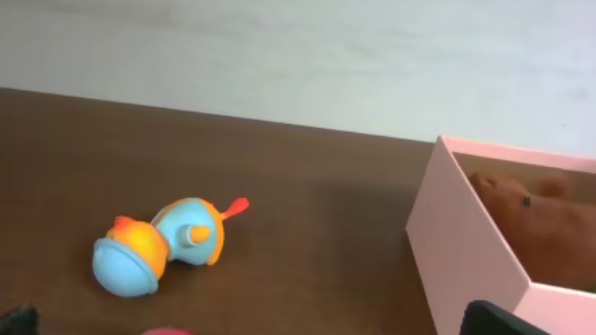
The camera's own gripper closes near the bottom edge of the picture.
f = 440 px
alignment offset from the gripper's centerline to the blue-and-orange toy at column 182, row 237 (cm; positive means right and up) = [-5.5, -11.7]
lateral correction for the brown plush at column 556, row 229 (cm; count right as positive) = 22.5
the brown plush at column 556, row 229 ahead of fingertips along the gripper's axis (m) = 0.202
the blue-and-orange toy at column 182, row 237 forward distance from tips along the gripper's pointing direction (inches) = 8.0
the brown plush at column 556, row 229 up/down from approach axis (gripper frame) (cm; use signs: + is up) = -10.9
